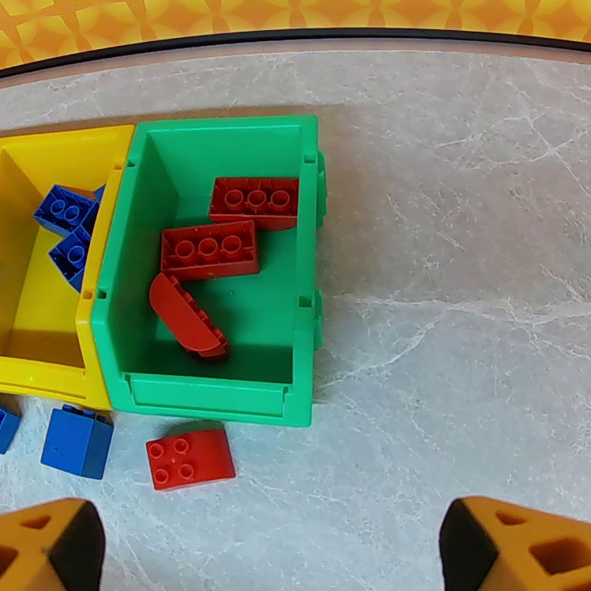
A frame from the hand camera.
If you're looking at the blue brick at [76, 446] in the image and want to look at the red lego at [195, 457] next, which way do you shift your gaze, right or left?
right

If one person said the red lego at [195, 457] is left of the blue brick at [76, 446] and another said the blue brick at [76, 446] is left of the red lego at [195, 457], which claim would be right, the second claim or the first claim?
the second claim

